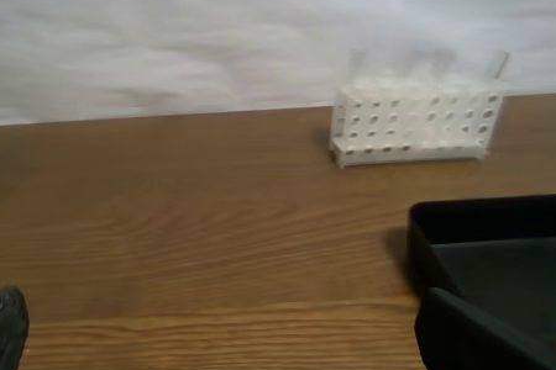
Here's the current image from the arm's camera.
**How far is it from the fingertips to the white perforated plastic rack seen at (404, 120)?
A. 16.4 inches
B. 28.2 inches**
A.

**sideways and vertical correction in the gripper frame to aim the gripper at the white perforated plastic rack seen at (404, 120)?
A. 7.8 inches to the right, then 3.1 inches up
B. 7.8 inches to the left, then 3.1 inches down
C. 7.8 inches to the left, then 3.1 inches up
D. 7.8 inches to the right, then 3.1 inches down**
D.

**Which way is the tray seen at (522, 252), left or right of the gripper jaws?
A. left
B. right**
B.

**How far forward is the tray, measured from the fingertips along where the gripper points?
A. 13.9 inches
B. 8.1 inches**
B.

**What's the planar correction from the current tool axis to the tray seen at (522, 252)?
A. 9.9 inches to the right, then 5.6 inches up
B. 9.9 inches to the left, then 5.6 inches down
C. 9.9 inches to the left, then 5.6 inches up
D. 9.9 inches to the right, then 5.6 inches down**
D.

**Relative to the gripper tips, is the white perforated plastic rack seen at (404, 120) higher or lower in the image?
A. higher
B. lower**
A.

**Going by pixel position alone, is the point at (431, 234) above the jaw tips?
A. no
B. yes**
B.

